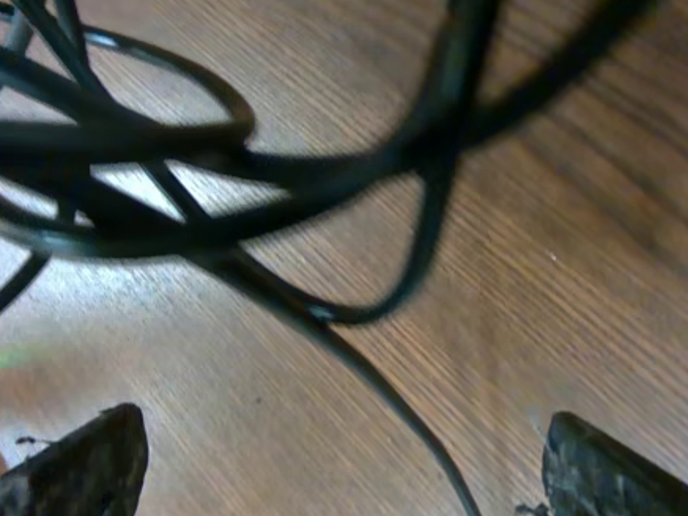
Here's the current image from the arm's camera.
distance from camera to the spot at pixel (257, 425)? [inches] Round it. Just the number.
8

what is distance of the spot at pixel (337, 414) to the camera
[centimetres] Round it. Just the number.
18

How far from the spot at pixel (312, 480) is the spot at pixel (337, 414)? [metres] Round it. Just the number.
0.03

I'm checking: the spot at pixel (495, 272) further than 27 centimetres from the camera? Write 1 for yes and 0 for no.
0

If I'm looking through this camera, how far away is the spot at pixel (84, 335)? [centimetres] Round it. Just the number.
24

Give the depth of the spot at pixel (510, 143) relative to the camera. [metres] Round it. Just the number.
0.14

